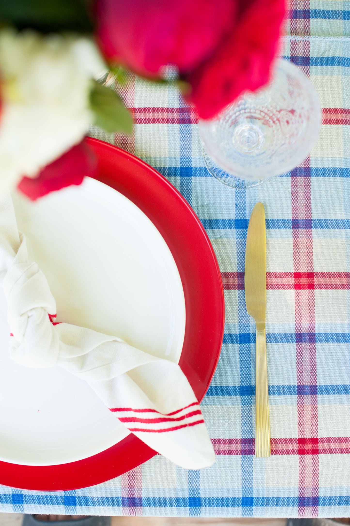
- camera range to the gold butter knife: 48.2 centimetres
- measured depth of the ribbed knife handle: 48.0 centimetres
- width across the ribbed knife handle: 1.1 centimetres
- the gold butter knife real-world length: 22.2 centimetres
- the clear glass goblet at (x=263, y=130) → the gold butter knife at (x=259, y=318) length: 16.4 centimetres
